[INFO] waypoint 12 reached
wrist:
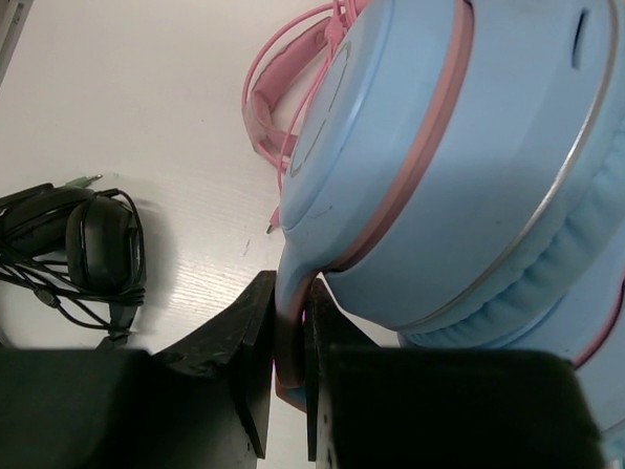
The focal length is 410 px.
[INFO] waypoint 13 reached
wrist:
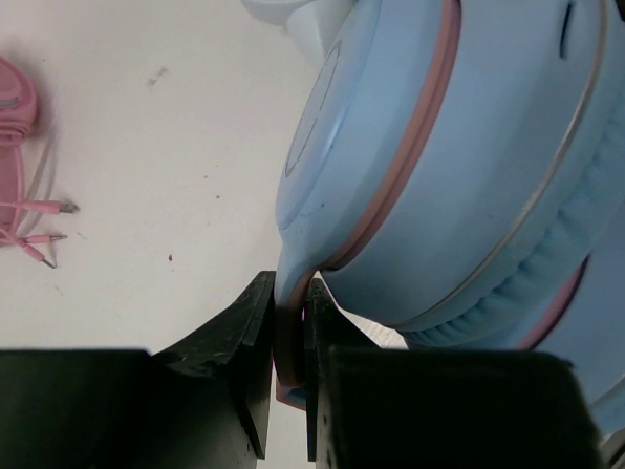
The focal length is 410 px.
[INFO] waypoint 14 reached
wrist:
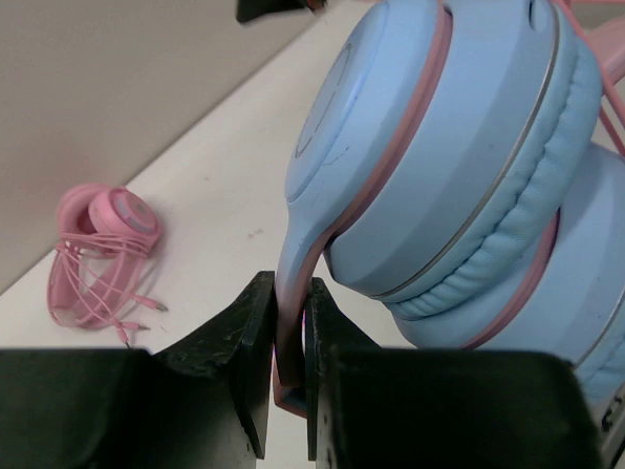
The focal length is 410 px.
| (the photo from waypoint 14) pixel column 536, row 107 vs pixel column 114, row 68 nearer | pixel column 536, row 107 |
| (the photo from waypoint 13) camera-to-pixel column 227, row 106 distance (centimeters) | 35 |
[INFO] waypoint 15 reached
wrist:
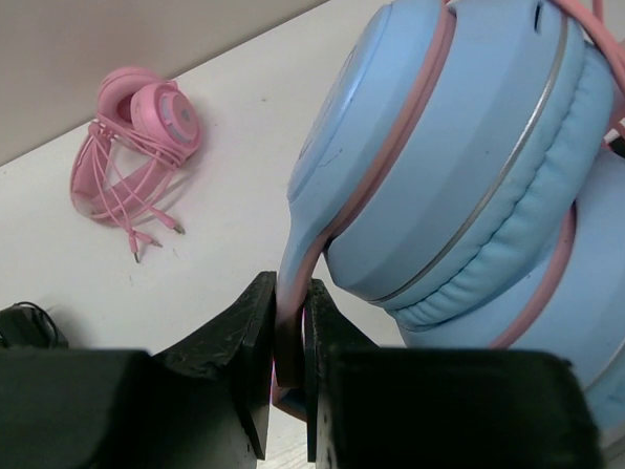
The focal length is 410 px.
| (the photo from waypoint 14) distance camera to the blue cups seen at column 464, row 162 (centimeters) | 8 |
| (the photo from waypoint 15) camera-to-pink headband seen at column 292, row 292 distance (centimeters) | 11 |
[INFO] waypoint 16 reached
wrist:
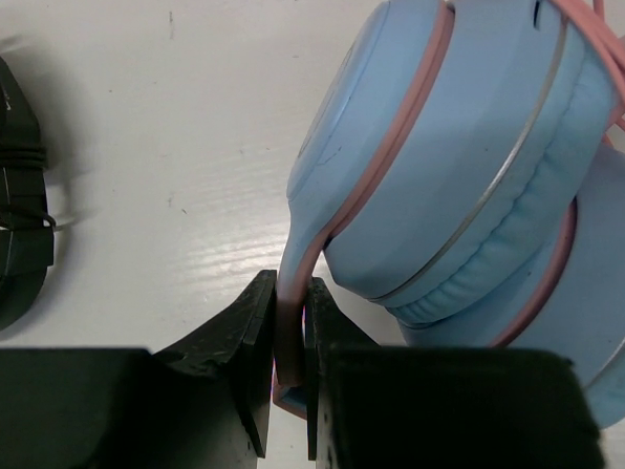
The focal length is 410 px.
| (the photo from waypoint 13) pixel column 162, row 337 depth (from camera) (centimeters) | 36 |
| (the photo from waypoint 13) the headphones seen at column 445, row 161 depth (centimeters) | 9 |
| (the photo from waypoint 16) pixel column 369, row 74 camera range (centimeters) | 9 |
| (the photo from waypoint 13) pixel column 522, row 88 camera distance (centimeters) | 8 |
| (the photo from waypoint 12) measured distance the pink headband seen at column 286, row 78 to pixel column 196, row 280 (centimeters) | 21 |
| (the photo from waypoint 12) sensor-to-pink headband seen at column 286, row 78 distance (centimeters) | 40 |
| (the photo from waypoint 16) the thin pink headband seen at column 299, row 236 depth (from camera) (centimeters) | 11 |
